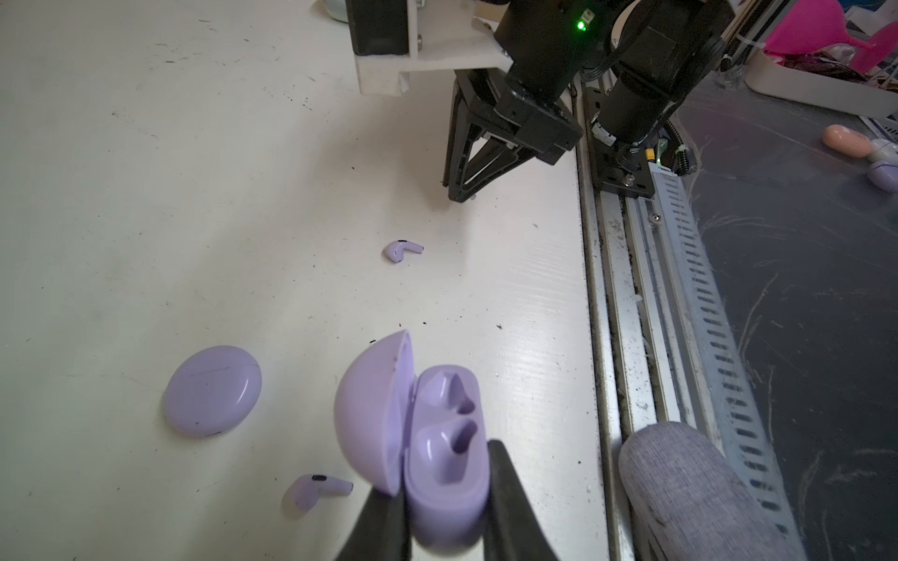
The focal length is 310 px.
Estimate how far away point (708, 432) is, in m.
0.232
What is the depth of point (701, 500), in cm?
17.6
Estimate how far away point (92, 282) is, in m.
0.224
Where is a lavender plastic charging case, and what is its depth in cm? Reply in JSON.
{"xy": [407, 417], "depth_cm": 8.5}
